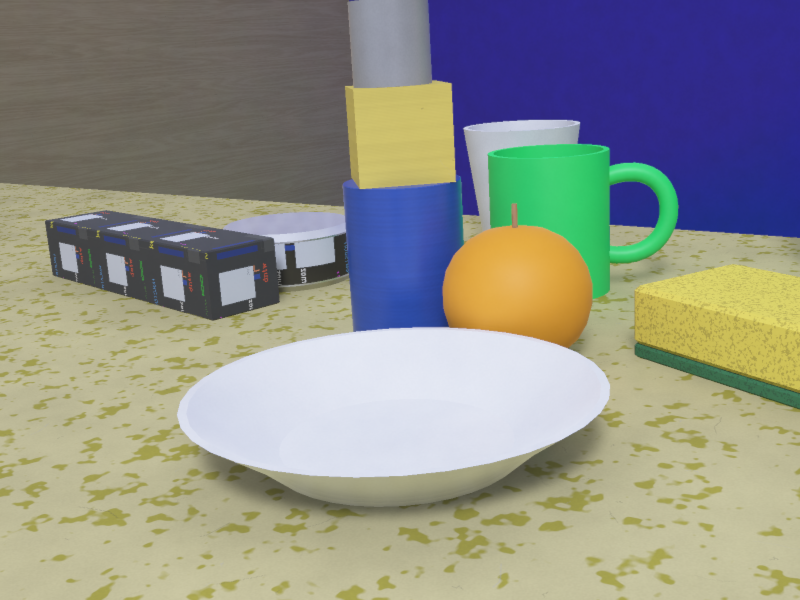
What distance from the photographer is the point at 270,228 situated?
0.610m

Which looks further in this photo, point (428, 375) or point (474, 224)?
point (474, 224)

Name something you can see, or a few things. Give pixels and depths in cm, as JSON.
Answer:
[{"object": "box", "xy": [166, 262], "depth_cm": 56.5}, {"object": "mug", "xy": [576, 200], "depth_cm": 52.4}]

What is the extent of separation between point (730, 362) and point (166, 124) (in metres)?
3.606

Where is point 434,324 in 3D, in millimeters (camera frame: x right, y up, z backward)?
(16, -11, -462)

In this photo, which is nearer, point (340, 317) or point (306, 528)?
point (306, 528)

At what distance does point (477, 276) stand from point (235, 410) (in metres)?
0.116

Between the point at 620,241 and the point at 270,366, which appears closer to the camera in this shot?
the point at 270,366

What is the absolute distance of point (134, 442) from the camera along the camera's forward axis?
1.245 feet

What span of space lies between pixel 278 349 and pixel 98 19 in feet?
11.271

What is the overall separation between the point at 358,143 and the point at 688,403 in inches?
7.02

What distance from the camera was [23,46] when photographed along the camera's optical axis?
131.71 inches

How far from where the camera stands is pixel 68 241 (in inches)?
25.67

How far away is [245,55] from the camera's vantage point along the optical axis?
4017mm

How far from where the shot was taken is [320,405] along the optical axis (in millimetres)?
389

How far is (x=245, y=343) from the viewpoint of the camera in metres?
0.499

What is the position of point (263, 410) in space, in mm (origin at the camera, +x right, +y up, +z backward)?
(-51, -41, -375)

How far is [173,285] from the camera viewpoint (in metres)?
0.565
